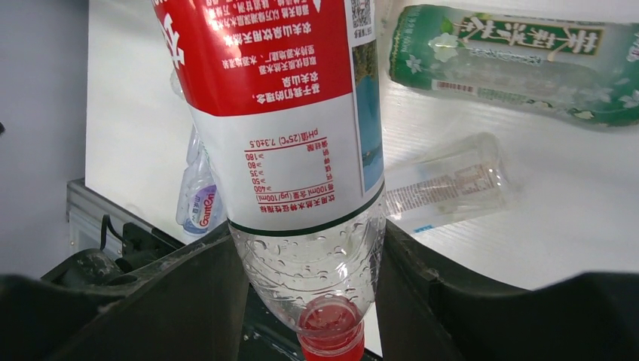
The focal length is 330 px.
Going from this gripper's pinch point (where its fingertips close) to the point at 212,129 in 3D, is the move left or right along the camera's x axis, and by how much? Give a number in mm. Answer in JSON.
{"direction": "left", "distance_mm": 25}

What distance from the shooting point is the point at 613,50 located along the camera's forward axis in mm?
199

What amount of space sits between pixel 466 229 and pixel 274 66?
11.29 inches

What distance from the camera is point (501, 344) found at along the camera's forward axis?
49mm

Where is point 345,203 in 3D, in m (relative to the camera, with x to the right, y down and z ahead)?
(0.008, 0.007, 0.095)

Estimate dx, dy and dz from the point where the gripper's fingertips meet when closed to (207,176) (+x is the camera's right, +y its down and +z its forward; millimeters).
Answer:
(-133, -21, 251)

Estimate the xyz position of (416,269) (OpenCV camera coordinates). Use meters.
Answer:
(0.025, 0.023, 0.083)

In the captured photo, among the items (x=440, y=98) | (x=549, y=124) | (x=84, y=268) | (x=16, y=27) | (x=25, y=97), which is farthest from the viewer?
(x=25, y=97)

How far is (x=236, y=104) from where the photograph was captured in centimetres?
7.9

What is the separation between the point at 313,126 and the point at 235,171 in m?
0.03

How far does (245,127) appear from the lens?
8.2 cm

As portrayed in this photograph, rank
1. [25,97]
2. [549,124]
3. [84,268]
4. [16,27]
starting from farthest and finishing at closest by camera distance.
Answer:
[25,97] > [16,27] > [84,268] > [549,124]

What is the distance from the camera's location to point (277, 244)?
9.7 centimetres

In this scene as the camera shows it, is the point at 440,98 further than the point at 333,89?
Yes

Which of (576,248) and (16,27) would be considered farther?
(16,27)

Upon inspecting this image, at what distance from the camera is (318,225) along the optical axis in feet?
0.31

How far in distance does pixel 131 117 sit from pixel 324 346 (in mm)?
530

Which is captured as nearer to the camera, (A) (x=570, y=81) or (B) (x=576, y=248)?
(A) (x=570, y=81)

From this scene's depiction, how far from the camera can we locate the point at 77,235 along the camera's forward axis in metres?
0.66

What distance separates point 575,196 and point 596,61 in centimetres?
11.2

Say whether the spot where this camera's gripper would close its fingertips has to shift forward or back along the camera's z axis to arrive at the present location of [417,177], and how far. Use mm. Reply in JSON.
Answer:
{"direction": "forward", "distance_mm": 114}

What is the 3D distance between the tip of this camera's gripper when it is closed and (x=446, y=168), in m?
0.15

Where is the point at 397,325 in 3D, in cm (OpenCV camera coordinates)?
(2.4, 4.4, 9.7)

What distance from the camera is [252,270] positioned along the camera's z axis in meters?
0.11

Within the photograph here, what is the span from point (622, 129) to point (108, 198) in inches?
27.90

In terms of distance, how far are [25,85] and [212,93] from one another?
0.67m

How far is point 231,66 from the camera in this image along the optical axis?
7.5cm
